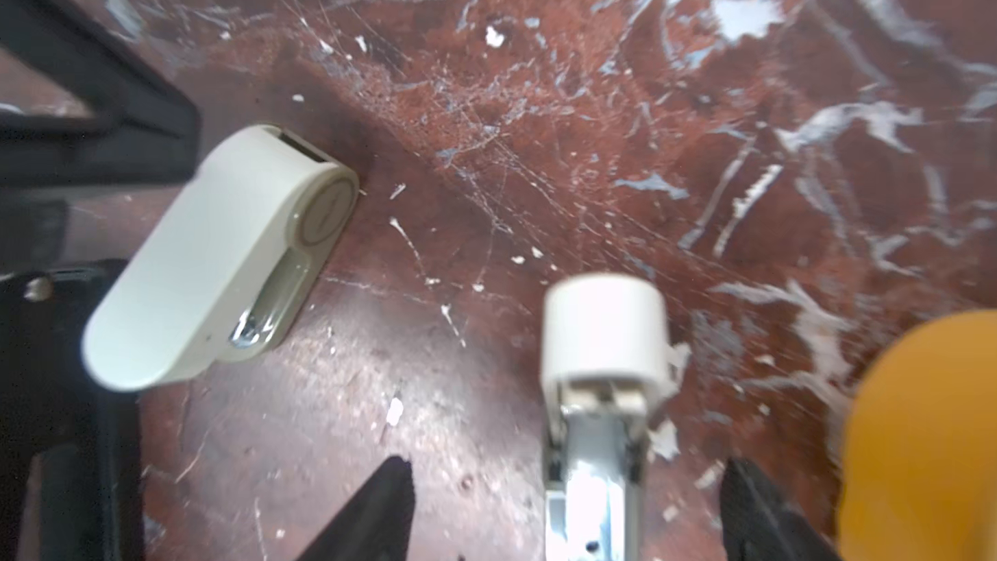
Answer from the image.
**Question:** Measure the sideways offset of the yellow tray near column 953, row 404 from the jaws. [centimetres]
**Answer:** Best guess: 8.2 centimeters to the right.

